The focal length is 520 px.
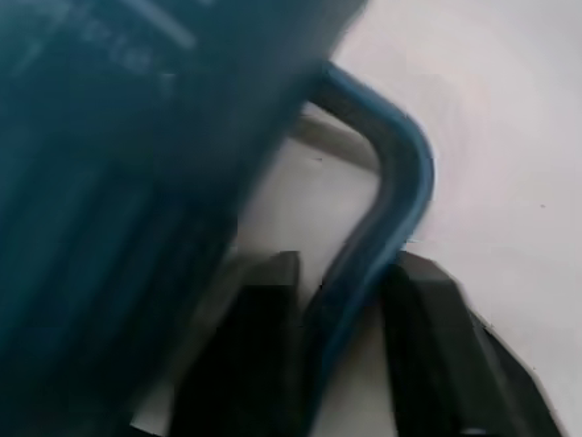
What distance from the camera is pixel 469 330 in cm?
6.6

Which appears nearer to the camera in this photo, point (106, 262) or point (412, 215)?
point (106, 262)

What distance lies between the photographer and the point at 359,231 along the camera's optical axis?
0.318 ft

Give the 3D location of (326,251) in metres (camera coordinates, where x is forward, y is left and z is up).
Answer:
(0.101, -0.007, -0.006)

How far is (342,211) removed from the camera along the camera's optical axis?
10.2cm

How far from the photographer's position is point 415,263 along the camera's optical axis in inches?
3.25

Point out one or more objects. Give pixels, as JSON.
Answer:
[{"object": "loop handle", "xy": [387, 189]}]

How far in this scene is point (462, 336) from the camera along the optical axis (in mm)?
65

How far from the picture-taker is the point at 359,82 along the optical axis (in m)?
0.080

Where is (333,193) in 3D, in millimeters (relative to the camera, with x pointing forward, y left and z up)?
(103, -8, 5)

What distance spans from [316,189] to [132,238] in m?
0.054

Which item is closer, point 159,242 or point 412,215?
point 159,242

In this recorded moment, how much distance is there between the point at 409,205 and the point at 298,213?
25 mm

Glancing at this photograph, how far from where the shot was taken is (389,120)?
85 mm

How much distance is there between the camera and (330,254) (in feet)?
0.330

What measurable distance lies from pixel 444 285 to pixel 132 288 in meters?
0.043

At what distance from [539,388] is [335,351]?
2.9 centimetres
